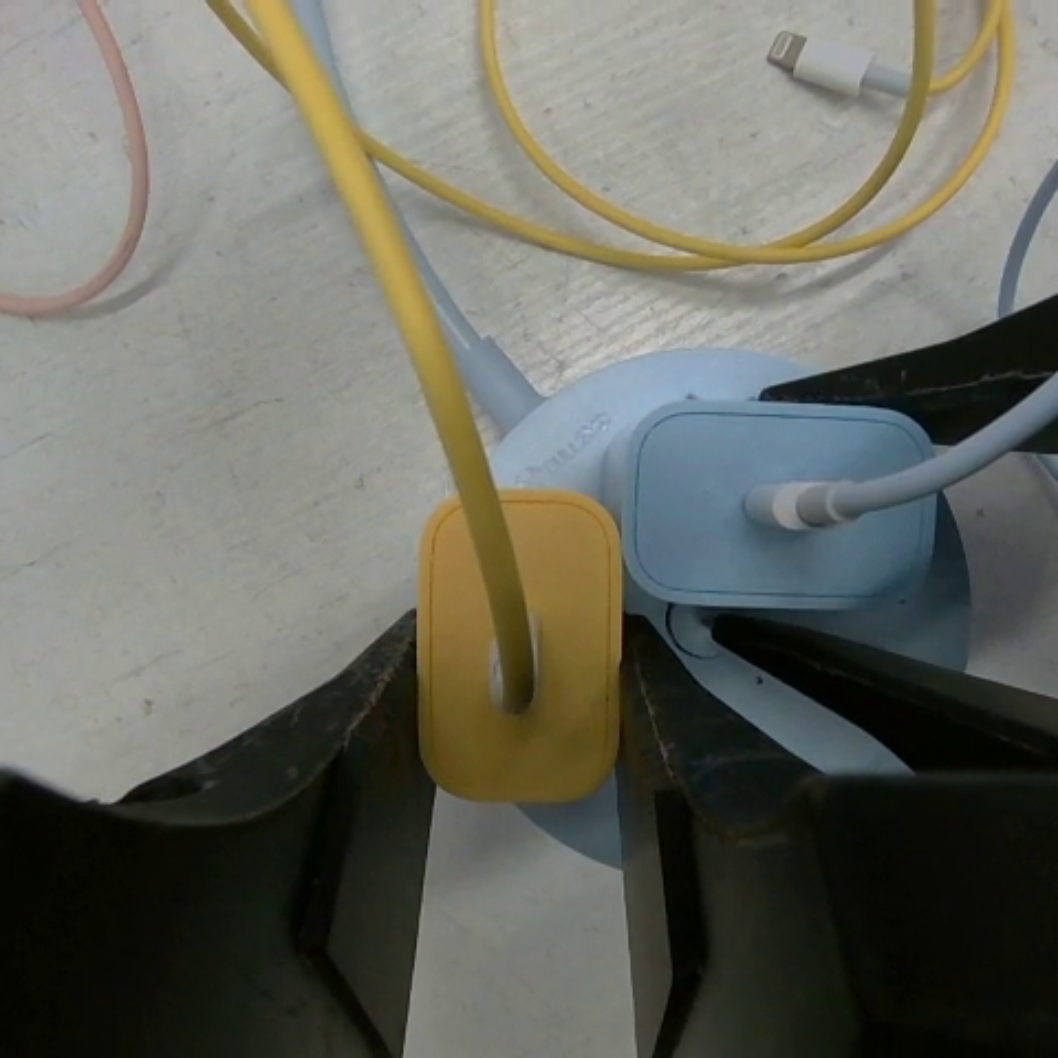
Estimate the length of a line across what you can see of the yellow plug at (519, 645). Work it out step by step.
Physical span: about 2.7 cm
Opposite edges: (419, 645), (620, 645)
Span in the image = 620 - 419 = 201 px
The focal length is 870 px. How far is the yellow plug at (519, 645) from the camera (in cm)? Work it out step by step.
Distance from the camera = focal length * physical span / span in the image = 870 * 2.7 / 201 = 11.7 cm
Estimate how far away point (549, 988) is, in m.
0.192
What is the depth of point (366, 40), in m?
0.180
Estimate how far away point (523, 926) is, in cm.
19.1
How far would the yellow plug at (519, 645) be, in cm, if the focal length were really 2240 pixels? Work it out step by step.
Distance from the camera = focal length * physical span / span in the image = 2240 * 2.7 / 201 = 30.1 cm
